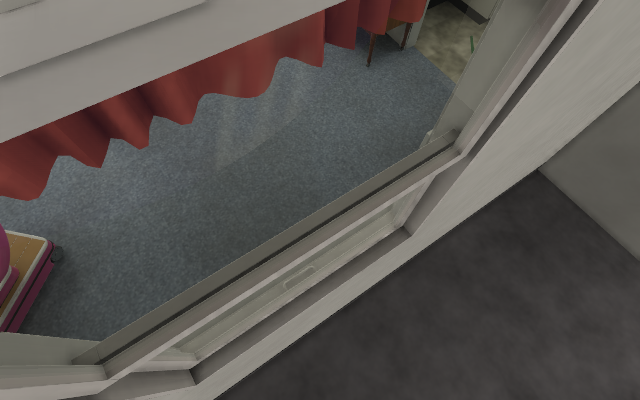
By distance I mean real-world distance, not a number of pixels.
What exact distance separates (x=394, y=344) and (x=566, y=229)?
4.966ft

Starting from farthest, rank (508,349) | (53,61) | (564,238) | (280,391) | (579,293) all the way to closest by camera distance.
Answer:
(564,238)
(579,293)
(508,349)
(280,391)
(53,61)

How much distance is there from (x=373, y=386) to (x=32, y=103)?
2121 mm

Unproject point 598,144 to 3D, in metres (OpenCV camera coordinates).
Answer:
(1.782, -0.355, 2.116)

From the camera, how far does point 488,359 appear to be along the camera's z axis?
77.90 inches

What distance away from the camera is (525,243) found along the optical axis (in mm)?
2310

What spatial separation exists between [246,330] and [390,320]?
123.7 cm

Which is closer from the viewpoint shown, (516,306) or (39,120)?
(39,120)

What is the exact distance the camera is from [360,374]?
192.7cm

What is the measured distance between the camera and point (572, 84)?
77.3cm

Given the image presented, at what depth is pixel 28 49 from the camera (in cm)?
12.2

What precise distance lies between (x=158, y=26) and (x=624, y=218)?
116.32 inches

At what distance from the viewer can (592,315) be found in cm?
210.6

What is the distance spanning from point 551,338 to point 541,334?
60 mm

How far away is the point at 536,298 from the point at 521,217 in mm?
574

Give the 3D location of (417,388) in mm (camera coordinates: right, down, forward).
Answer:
(561, 1084, 1903)

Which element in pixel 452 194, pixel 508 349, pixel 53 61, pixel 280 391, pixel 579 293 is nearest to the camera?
pixel 53 61

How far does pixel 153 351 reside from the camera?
556 mm

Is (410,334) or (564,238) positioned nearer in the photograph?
(410,334)

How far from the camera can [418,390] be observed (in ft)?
6.23

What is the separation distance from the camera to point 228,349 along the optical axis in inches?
41.90

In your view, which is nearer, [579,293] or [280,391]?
[280,391]

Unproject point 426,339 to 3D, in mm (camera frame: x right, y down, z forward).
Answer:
(650, 852, 2020)
